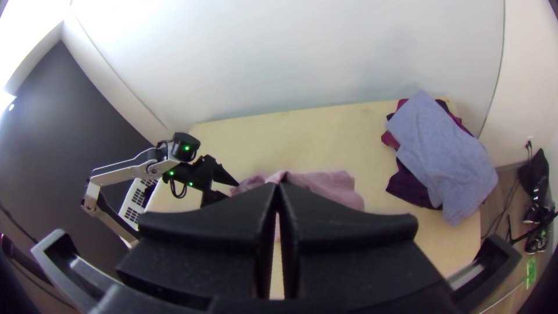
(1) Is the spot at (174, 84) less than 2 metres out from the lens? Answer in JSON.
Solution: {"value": true}
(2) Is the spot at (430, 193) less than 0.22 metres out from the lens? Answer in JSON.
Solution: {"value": false}
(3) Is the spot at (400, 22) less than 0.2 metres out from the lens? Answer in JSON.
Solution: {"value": false}
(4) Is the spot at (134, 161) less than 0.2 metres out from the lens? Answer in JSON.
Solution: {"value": false}
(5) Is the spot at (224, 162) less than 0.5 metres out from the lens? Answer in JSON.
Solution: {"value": false}
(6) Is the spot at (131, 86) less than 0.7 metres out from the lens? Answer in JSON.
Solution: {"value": false}
